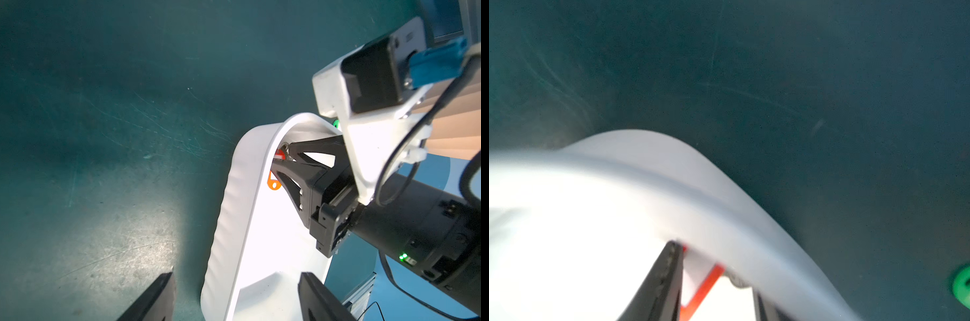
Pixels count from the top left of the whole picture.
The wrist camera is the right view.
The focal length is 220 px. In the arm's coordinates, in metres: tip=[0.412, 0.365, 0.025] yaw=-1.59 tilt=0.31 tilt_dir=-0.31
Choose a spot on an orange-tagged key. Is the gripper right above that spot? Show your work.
Orange-tagged key: pixel (703, 288)
Where the gripper would land: (711, 261)
Gap right in the image ≈ -0.003 m
Gap up in the image ≈ -0.013 m
Image right, in the arm's axes = (cos(yaw), sin(yaw)) = (cos(-1.59), sin(-1.59)) = (-0.019, -1.000)
Image up, in the arm's axes = (-sin(yaw), cos(yaw)) = (1.000, -0.019)
Move = gap right × image right + gap up × image up = -0.003 × (-0.019, -1.000) + (-0.013) × (1.000, -0.019) = (-0.013, 0.003) m
Goal = tip + move = (0.412, 0.365) + (-0.013, 0.003) = (0.399, 0.368) m
Distance to move = √((-0.013)² + 0.003²) = 0.013 m
Lined up (within 0.02 m)? 0.013 < 0.02, so yes
